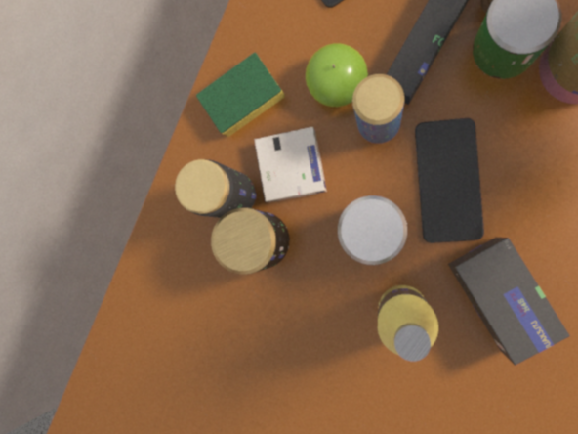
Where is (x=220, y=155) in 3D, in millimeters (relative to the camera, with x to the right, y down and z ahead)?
(-91, -81, 772)

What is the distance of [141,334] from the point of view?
781 mm

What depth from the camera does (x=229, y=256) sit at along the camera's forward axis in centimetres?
65.2

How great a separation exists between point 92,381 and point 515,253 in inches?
22.18

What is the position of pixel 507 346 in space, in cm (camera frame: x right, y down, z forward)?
(23.5, 14.0, 63.6)

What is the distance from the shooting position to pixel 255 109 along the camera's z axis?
0.734 meters

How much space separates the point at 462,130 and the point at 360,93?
174 mm

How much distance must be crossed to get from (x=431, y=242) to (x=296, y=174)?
0.607 feet

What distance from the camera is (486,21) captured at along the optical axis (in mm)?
623

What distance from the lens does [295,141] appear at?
2.388 feet

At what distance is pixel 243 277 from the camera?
0.762 meters

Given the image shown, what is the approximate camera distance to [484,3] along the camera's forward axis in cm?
70.8

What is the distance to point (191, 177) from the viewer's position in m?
0.629

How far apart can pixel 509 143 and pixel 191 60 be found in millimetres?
808

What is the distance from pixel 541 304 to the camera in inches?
24.89

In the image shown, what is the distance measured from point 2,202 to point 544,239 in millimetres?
762

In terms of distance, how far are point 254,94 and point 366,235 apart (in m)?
0.237

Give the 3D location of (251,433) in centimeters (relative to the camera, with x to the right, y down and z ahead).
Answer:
(-4.8, 27.8, 75.4)
